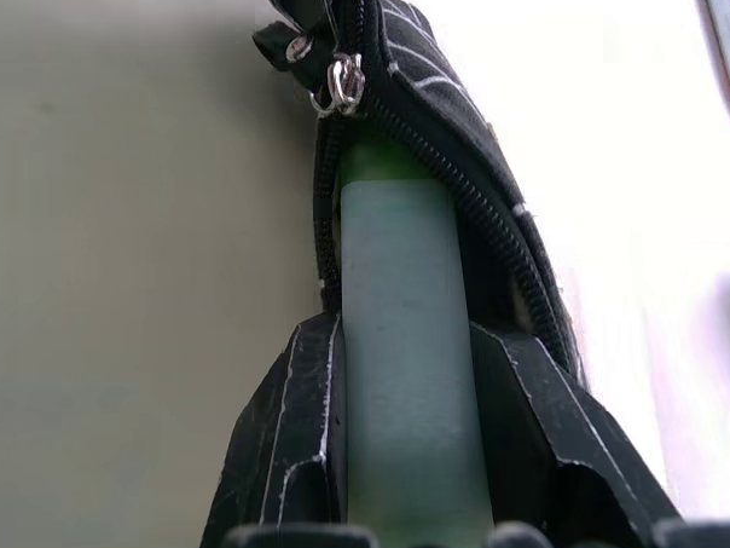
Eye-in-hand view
is the highlighter at x=401, y=350 behind the spot at pixel x=316, y=189 depth-wise
Answer yes or no.
no
How far from the camera would you say the spot at pixel x=330, y=16 is (inches)? Tell me briefly.
About 3.5 inches from the camera.
I want to know how far the spot at pixel x=386, y=173 is from the camera. I need it in inches. Tell me briefly.
3.7 inches from the camera.
